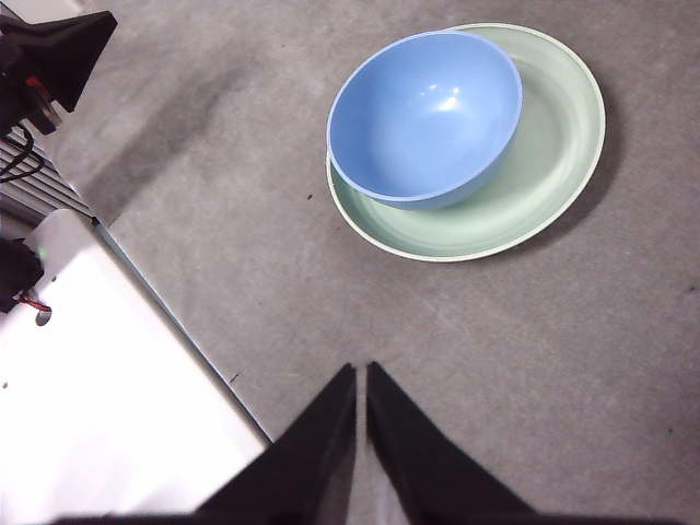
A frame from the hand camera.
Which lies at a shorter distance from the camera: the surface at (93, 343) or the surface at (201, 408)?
The surface at (201, 408).
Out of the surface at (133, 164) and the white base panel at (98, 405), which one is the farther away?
The surface at (133, 164).
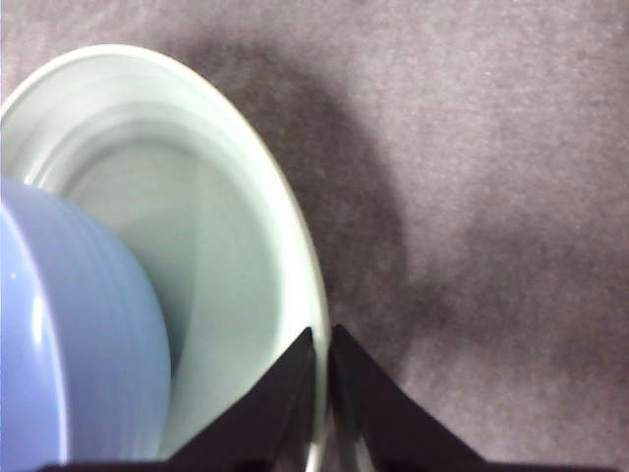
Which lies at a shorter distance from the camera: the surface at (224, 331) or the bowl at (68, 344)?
The bowl at (68, 344).
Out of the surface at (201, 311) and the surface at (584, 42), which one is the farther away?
The surface at (201, 311).
